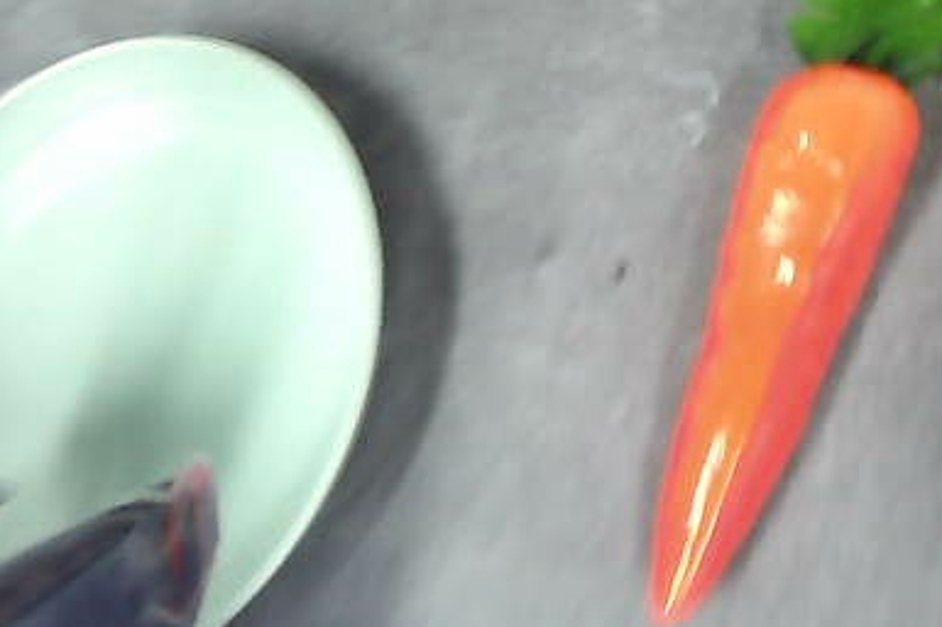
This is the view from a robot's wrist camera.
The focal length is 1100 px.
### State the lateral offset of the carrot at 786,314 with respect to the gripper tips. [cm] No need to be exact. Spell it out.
four centimetres to the right

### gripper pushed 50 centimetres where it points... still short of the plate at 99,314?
no

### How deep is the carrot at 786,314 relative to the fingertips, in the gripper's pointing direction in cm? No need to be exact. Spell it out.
twelve centimetres

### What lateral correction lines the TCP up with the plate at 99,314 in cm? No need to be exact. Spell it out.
sixteen centimetres to the left

